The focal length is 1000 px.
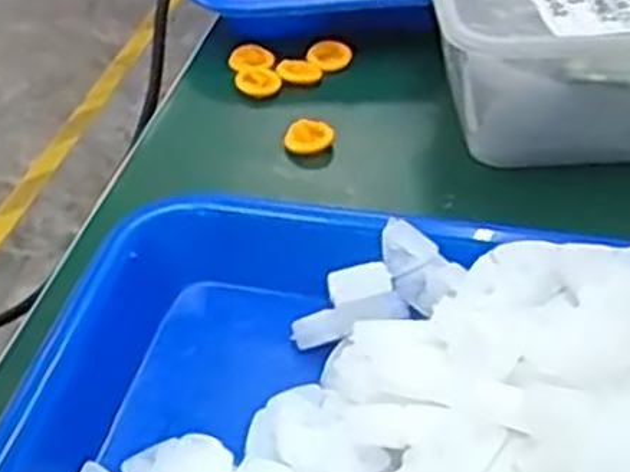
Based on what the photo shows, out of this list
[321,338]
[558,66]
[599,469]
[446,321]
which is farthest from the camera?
[558,66]

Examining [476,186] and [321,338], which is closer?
[321,338]

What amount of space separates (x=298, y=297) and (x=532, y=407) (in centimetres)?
11.6

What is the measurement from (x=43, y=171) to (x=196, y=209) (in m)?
1.258

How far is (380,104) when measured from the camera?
426mm

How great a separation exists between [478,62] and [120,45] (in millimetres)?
1528

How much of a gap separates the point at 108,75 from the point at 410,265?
1.500 meters

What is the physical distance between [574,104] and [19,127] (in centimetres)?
137.5

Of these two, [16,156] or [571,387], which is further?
[16,156]

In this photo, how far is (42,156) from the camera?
1.571 m

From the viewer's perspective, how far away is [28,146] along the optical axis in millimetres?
1585

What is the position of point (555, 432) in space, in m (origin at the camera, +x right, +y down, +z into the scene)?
(0.055, 0.045, 0.225)

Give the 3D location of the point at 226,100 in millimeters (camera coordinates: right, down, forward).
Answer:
(-38, -59, 435)

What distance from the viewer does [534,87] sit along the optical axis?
1.186ft

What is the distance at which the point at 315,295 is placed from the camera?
1.078 ft

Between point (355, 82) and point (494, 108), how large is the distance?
87mm

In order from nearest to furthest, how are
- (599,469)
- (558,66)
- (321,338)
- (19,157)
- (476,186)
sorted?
(599,469) < (321,338) < (558,66) < (476,186) < (19,157)

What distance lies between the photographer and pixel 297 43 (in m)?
0.468

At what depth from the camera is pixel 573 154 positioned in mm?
387

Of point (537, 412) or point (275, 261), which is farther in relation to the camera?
point (275, 261)

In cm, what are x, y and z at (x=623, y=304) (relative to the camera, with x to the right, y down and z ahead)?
(7.6, 1.7, 24.4)

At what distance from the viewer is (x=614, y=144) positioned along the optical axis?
38.4 centimetres

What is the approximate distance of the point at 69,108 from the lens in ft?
5.494
